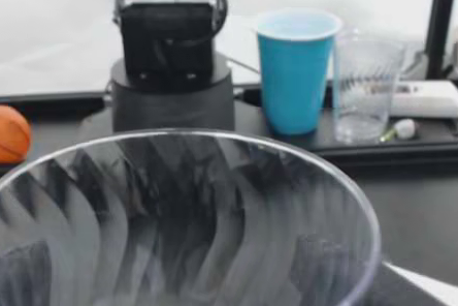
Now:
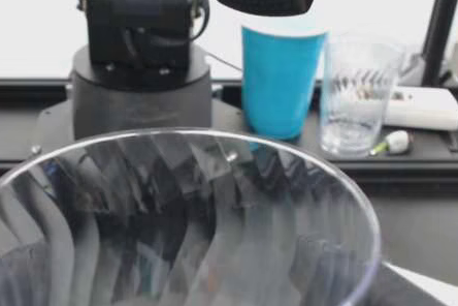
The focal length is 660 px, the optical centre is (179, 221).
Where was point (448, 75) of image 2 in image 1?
[450, 69]
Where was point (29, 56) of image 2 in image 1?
[68, 74]
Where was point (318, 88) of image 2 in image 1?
[329, 86]
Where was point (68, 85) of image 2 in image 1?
[106, 96]
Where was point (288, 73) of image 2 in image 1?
[301, 73]
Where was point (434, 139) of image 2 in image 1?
[439, 125]
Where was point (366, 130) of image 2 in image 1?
[375, 121]
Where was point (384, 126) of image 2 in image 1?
[391, 117]
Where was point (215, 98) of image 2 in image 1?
[237, 100]
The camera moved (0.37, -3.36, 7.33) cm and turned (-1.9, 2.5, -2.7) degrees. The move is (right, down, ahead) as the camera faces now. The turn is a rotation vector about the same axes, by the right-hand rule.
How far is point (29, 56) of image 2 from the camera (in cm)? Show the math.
Match in image 1: (68, 74)
Lens distortion: small
Without the rotation = (68, 74) rotated by (1.9, -2.5, 2.7) degrees = (45, 44)
Disparity in x = 45 − 29 = 16 px
Pixels from centre = 45 − 179 = -134 px
Depth = (focal length × move right − pixels from centre × move ahead) ÷ disparity = (660 × 0.37 − (-134) × 7.33) ÷ 16 = (244.2 − (-982.22)) ÷ 16 = 1226.42 ÷ 16 = 76.7 cm
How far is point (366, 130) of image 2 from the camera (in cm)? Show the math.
Match in image 1: (375, 121)
Lens distortion: small
Without the rotation = (375, 121) rotated by (1.9, -2.5, 2.7) degrees = (350, 108)
Disparity in y = 108 − 130 = -22 px
Pixels from centre = 108 − 221 = -113 px
Depth = (focal length × move down − pixels from centre × move ahead) ÷ disparity = (660 × (-3.36) − (-113) × 7.33) ÷ (-22) = (-2217.6 − (-828.29)) ÷ (-22) = -1389.31 ÷ (-22) = 63.2 cm
